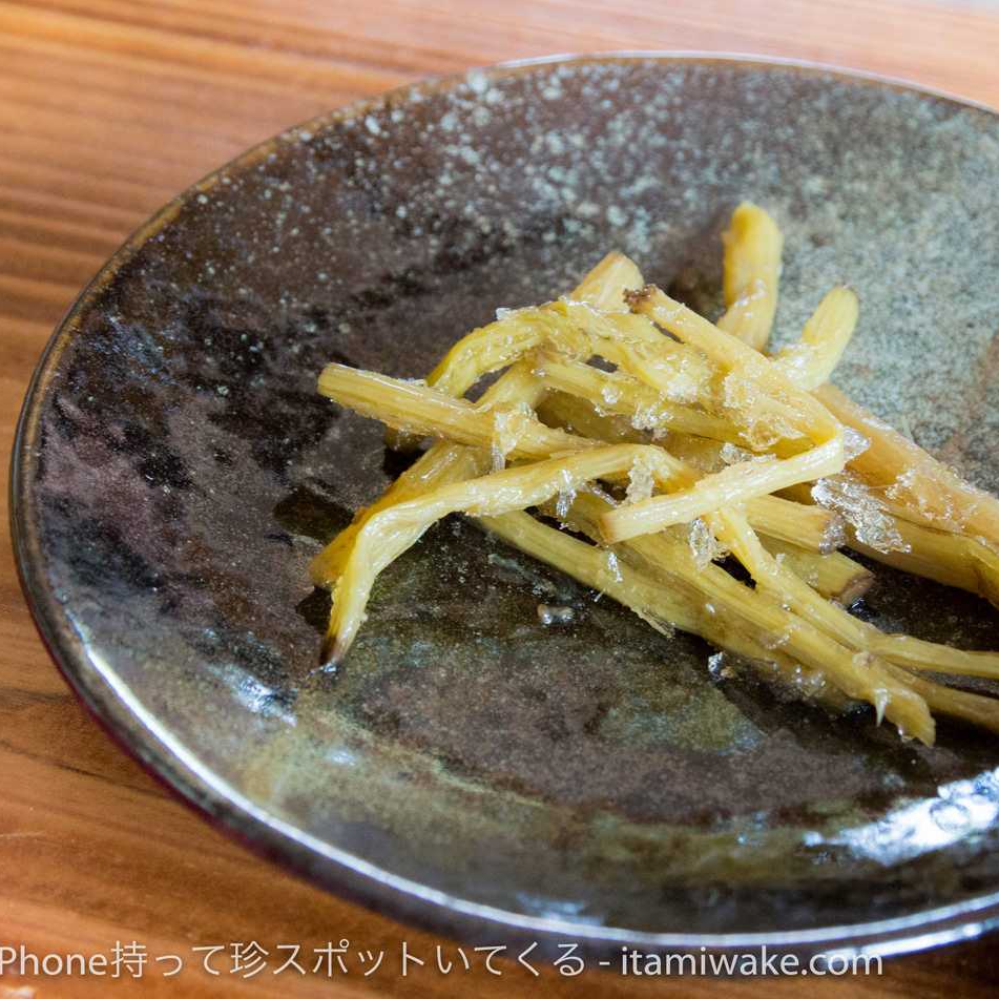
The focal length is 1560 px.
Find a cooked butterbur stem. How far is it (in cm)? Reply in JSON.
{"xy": [555, 440], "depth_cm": 17.4}
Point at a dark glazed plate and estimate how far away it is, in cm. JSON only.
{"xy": [618, 708], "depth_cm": 16.0}
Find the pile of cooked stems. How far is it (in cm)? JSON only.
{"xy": [709, 487], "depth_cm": 16.4}
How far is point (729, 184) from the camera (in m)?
0.221
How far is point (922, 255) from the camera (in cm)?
21.3
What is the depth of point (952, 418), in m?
0.197
